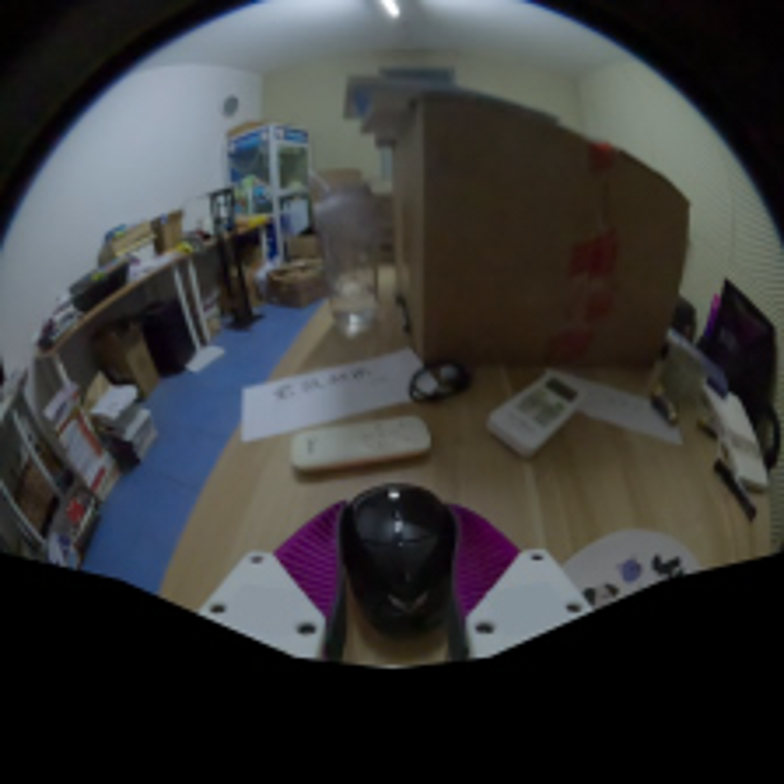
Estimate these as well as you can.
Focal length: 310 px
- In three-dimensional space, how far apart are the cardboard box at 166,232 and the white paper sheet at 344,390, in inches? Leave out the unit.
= 92.5
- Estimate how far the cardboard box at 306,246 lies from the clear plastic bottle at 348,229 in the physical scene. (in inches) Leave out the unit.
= 109.3
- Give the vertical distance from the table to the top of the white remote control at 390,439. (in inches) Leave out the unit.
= 0.6
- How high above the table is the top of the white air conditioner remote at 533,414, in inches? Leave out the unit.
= 0.7
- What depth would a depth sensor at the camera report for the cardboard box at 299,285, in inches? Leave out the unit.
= 90.0
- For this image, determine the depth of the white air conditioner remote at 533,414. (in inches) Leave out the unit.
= 10.8
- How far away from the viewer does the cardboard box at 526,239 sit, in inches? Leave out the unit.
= 10.5
